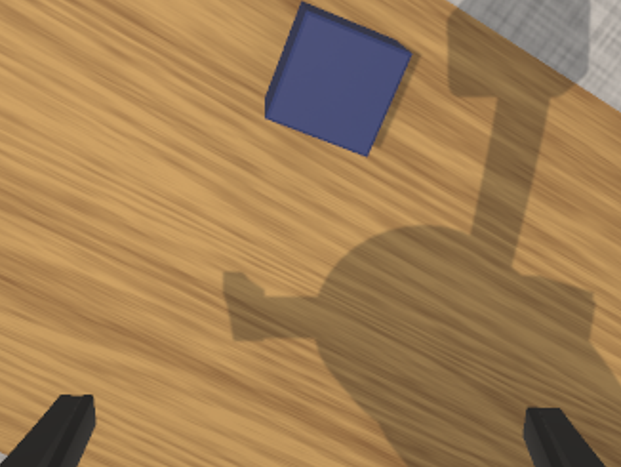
- what is distance between the spot at pixel (218,153) and the cube seen at (336,79)
A: 0.6 inches
B: 1.2 inches
C: 2.4 inches
D: 4.6 inches
- C
- Depth comparison between the spot at pixel (120,283) and the cube seen at (336,79): which is farther?
A: the cube seen at (336,79)
B: the spot at pixel (120,283)
- B
- From where the camera sits, does the spot at pixel (568,71) lie nearer than the spot at pixel (484,399)?
A: No
B: Yes
- B
- If I'm looking through this camera, how far away is the spot at pixel (522,115)?
A: 11.0 inches
B: 5.7 inches
C: 21.4 inches
- A
- How much distance separates the camera from the spot at pixel (218,153)?
A: 54.6 inches
B: 11.0 inches
C: 32.0 inches
D: 18.7 inches
- B
- Looking at this photo, what's the depth of the spot at pixel (204,56)?
A: 19.8 inches
B: 10.5 inches
- B
- How far apart are the spot at pixel (484,399) and the spot at pixel (204,56) in real space, point to point?
A: 12.3 inches
B: 6.8 inches
C: 22.3 inches
- B
